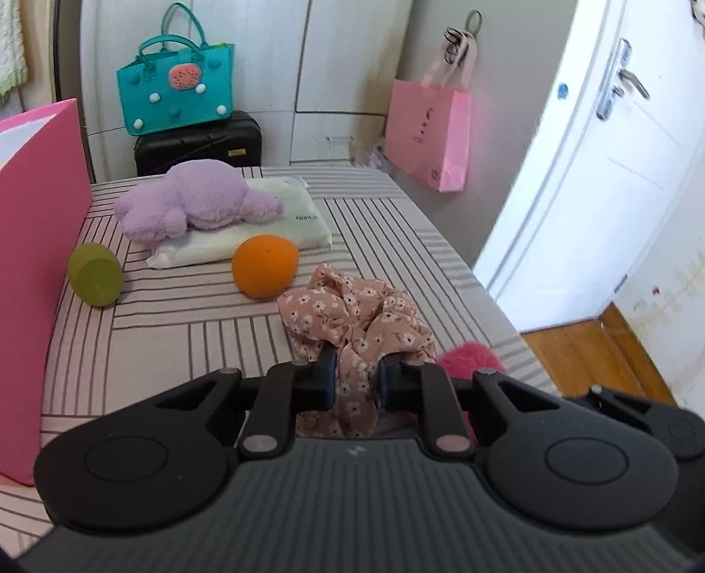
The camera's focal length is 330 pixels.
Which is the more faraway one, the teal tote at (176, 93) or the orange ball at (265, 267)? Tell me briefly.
The teal tote, it's more distant.
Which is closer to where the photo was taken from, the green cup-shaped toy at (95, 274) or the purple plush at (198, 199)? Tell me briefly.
The green cup-shaped toy is nearer the lens.
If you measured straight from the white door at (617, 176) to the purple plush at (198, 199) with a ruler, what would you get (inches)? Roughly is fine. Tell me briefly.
roughly 39 in
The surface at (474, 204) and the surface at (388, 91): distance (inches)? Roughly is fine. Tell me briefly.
That's roughly 23 in.
